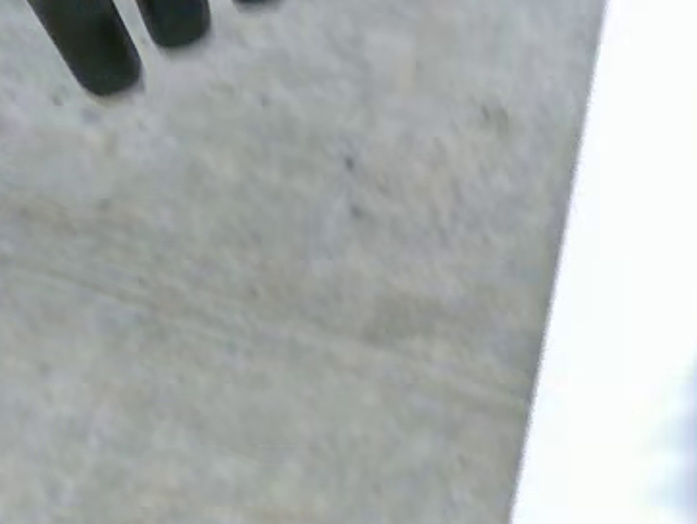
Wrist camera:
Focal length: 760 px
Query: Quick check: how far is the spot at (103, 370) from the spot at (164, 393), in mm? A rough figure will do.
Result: 42
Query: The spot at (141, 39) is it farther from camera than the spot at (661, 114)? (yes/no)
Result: yes
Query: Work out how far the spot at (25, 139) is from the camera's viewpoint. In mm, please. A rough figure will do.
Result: 533
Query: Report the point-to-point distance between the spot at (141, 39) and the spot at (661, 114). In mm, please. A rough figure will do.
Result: 374
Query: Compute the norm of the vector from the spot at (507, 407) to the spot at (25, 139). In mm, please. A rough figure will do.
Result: 380
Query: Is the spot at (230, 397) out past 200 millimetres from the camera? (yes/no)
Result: yes
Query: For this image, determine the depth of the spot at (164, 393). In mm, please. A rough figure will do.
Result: 488
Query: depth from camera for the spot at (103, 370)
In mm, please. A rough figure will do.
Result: 489
